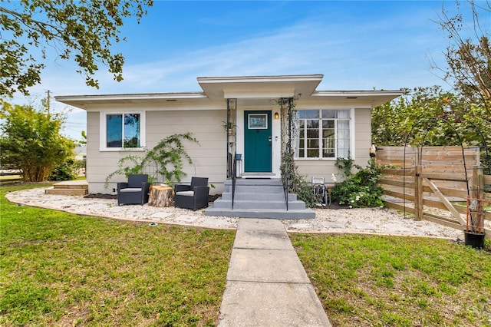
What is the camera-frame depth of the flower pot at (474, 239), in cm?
336.3
